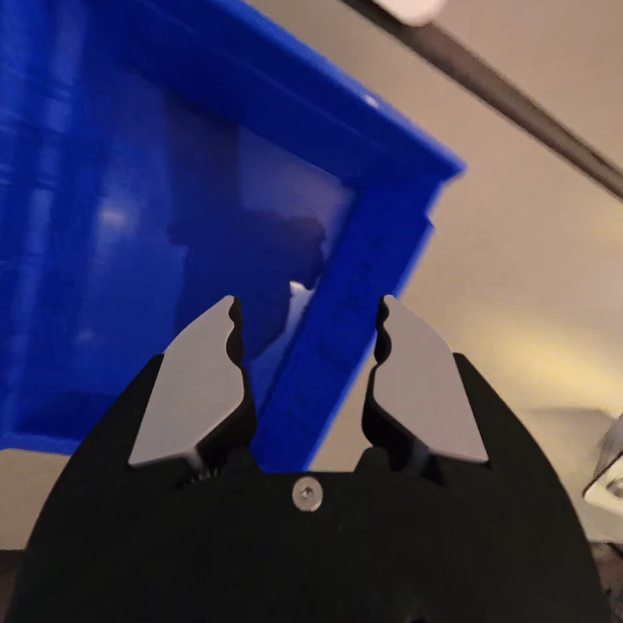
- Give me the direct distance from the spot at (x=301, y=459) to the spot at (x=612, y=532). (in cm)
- 98.8 centimetres
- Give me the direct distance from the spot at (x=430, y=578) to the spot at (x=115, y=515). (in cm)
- 5.7 centimetres
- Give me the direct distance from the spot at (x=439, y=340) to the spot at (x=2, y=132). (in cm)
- 20.5 centimetres
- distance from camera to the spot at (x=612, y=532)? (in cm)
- 65.0 centimetres
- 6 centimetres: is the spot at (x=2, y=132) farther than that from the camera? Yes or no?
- Yes
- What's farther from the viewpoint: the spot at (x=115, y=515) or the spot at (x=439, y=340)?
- The spot at (x=439, y=340)
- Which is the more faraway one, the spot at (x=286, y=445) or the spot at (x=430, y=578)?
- The spot at (x=286, y=445)
